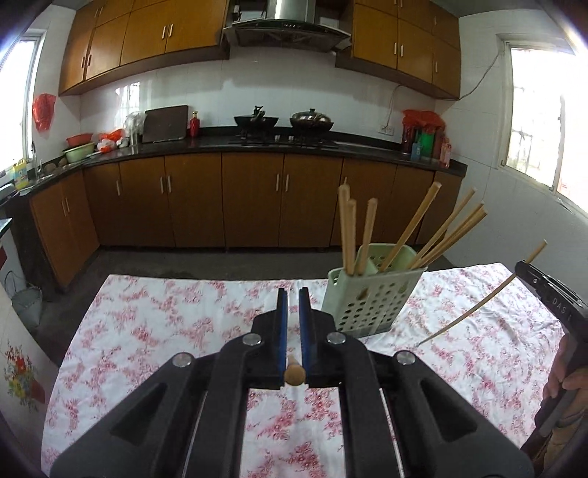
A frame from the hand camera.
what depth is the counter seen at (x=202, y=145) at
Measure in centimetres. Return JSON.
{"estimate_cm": 122.6}

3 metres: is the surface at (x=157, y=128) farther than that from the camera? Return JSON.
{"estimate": false}

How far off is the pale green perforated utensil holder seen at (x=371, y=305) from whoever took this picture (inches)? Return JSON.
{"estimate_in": 11.2}

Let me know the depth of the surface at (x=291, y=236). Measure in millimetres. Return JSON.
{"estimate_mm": 1543}

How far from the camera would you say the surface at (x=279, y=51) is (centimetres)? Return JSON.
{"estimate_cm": 132.1}

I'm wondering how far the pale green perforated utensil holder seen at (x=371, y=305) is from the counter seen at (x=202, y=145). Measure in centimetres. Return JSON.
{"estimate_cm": 133.5}

